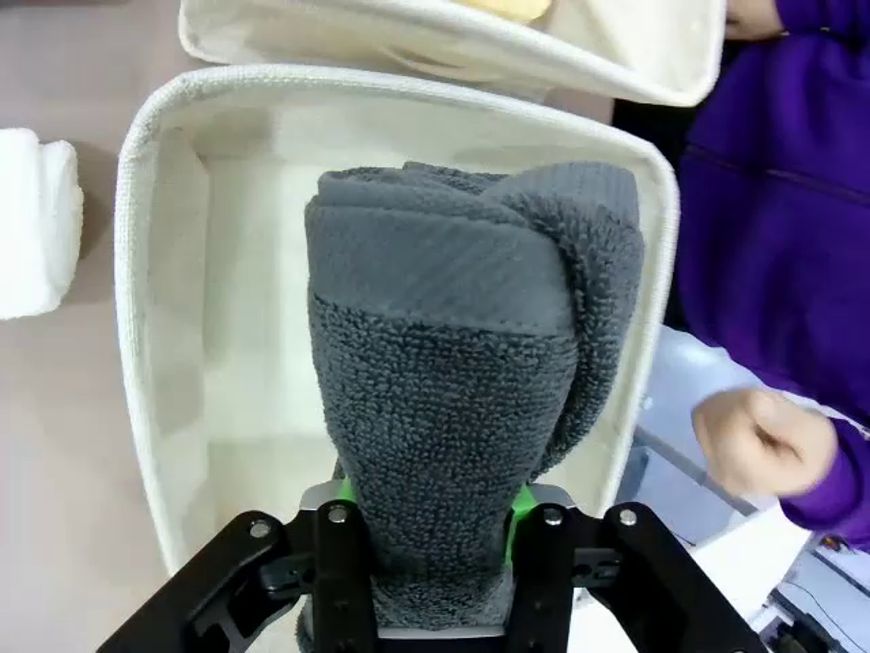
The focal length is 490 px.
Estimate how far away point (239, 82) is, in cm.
12.5
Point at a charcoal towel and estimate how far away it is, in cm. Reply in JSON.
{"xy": [472, 295], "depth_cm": 8.5}
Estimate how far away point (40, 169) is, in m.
0.144
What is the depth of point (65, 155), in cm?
15.6
